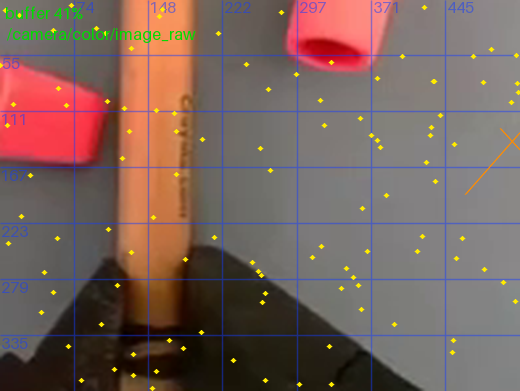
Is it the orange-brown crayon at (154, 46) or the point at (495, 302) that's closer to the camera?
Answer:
orange-brown crayon at (154, 46)
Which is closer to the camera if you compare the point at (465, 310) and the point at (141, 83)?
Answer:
point at (141, 83)
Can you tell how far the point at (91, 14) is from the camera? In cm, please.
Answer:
10.1
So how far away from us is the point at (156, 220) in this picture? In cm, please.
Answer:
9.9
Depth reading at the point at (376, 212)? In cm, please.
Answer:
11.5
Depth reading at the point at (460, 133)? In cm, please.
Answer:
11.5
